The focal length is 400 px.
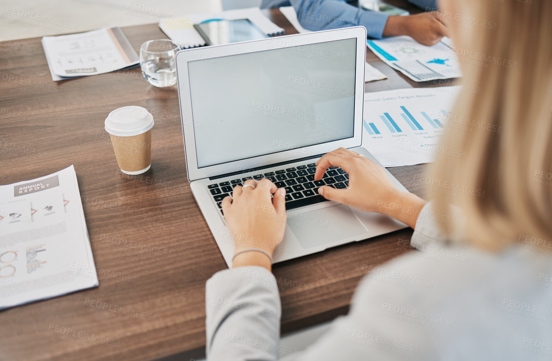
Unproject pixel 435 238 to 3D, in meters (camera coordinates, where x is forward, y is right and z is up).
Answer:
(0.71, 0.28, -0.10)

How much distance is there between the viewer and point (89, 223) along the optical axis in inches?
30.0

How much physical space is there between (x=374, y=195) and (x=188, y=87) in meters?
0.41

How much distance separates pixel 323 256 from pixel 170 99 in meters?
0.71

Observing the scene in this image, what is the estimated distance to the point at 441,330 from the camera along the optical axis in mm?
438

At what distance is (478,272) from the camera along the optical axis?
46 centimetres

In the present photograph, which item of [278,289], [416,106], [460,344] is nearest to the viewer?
[460,344]

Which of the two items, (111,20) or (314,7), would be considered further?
(111,20)

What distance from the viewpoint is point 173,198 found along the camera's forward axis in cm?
83

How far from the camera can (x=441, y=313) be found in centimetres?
45

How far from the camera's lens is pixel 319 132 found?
0.91 m

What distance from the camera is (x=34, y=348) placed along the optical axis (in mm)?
561

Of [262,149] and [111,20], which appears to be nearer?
[262,149]

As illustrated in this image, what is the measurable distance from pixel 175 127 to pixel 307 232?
503 millimetres

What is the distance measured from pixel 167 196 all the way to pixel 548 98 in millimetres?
668

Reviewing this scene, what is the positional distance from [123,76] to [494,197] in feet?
3.72

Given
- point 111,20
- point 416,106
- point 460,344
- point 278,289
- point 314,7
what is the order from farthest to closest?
point 111,20 → point 314,7 → point 416,106 → point 278,289 → point 460,344

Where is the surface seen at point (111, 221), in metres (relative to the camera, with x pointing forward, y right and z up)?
(0.77, -0.32, -0.08)

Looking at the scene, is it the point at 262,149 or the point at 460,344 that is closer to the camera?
the point at 460,344

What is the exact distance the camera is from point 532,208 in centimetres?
46

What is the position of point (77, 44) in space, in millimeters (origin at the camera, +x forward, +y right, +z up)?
(1390, -691, 472)

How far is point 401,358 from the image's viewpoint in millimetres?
452

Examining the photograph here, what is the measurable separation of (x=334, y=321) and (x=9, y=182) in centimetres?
72
